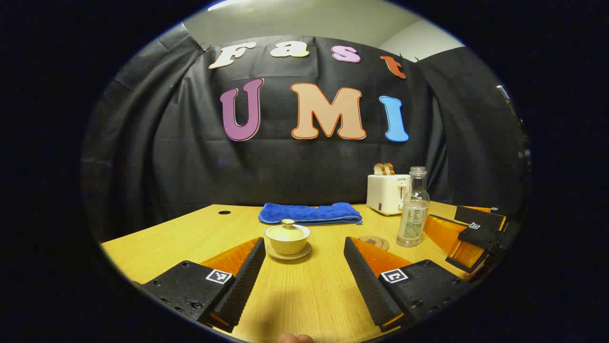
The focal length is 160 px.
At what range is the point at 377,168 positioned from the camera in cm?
57.1

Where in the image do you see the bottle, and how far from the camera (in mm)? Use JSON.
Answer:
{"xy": [413, 209], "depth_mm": 237}

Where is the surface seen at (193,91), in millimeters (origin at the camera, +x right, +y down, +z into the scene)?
(-608, -522, 551)

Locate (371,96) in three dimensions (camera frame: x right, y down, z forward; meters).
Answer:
(0.342, -0.442, 0.618)

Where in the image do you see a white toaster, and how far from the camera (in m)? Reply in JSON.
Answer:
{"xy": [387, 193], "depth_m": 0.460}

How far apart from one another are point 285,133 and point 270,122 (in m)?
0.09

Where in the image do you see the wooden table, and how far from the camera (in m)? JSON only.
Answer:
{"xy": [190, 234], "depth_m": 0.295}

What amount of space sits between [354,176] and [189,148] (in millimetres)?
814

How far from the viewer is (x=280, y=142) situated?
2.080 ft

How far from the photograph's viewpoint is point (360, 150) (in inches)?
25.41

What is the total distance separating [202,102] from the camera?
59.0cm

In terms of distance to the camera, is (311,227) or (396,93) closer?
(311,227)

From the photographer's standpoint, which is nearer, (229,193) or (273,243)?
(273,243)

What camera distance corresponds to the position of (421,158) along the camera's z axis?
2.105 feet

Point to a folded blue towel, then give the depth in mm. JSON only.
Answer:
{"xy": [309, 213], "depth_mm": 455}

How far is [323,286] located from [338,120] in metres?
0.66

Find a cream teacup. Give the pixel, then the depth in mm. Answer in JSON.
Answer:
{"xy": [287, 239], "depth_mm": 236}

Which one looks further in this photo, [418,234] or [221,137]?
[221,137]

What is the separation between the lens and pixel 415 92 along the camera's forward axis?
2.025 ft

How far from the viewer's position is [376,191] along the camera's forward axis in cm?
54.3

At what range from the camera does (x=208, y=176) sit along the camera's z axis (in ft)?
2.12

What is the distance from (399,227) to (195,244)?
46.1cm

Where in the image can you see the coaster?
(375, 242)
